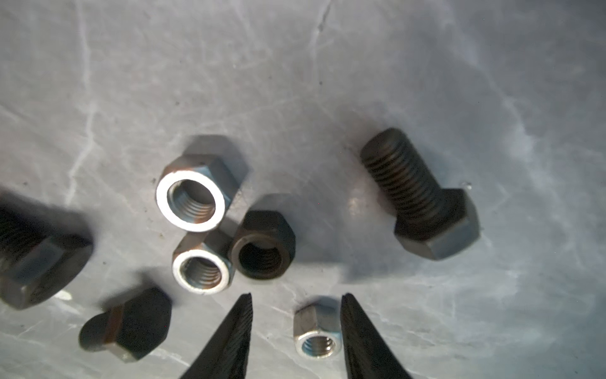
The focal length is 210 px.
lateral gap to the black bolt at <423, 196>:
Right: 4.1 cm.
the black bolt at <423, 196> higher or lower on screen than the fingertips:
Higher.
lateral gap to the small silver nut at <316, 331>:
Right: 1.1 cm.
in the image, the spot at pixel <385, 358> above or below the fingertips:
Below.
